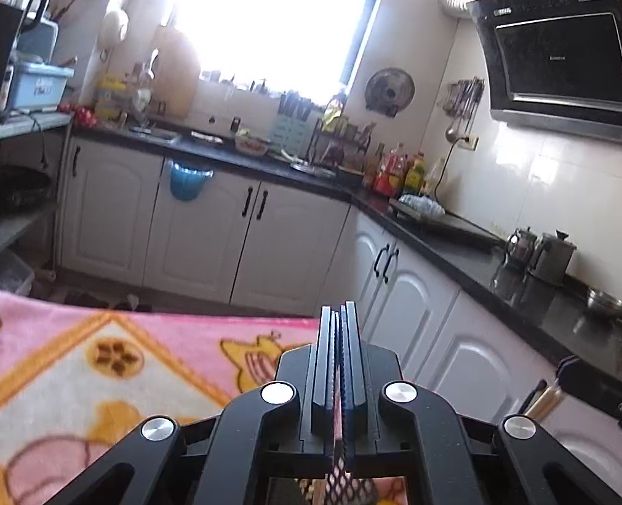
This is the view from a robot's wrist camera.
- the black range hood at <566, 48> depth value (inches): 38.5
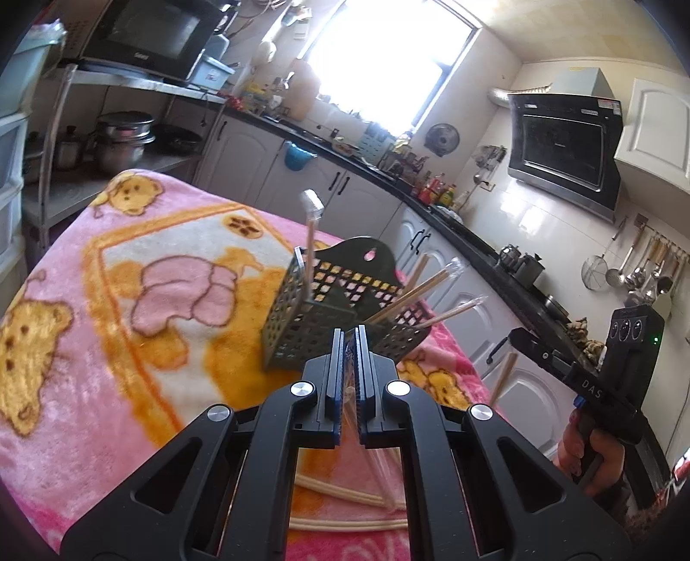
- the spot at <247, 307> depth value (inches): 13.4
